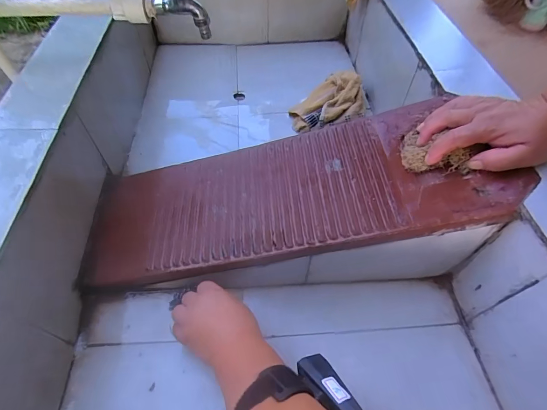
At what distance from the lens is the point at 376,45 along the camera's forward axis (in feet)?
2.389

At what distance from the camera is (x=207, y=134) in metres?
0.703

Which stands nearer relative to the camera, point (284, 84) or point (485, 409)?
point (485, 409)

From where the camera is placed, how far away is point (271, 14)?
807 millimetres

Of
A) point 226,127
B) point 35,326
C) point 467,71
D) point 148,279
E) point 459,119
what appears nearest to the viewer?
point 35,326

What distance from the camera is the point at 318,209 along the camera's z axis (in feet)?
1.306

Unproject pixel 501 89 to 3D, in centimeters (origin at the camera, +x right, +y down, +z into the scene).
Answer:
(110.0, -56.0, 156.7)

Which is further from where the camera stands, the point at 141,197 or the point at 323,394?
the point at 141,197

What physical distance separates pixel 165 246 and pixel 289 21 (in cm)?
69.5

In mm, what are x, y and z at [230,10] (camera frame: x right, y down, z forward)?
(-106, -476, 769)

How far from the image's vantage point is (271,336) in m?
0.431

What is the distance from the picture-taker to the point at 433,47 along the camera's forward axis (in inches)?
56.24

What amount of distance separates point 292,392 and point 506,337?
0.275 m

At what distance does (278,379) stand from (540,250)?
11.12 inches

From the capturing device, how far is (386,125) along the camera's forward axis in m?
0.439

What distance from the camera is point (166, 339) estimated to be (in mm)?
417

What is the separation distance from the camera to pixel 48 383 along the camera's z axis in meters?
0.347

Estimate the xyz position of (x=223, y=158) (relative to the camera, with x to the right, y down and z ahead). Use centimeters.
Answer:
(-8.0, -7.4, 49.4)

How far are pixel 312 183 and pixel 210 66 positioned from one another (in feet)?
1.611

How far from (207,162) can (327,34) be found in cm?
59.6

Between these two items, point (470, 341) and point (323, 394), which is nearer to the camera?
point (323, 394)

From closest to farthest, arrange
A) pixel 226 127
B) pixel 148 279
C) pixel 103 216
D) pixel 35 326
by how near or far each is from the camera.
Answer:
1. pixel 35 326
2. pixel 148 279
3. pixel 103 216
4. pixel 226 127

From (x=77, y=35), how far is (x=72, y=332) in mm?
468
